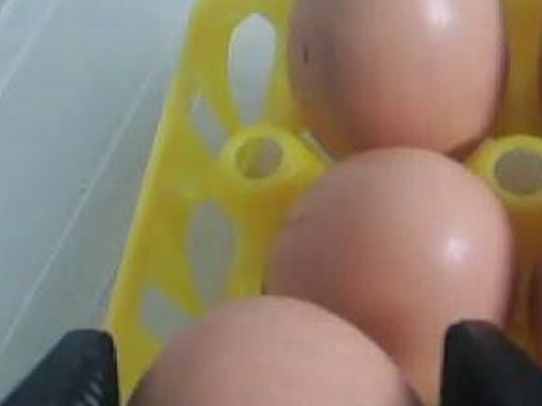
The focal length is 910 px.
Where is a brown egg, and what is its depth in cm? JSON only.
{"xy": [400, 47], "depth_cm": 15.5}
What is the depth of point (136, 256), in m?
0.172
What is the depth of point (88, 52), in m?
0.195
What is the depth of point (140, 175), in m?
0.229
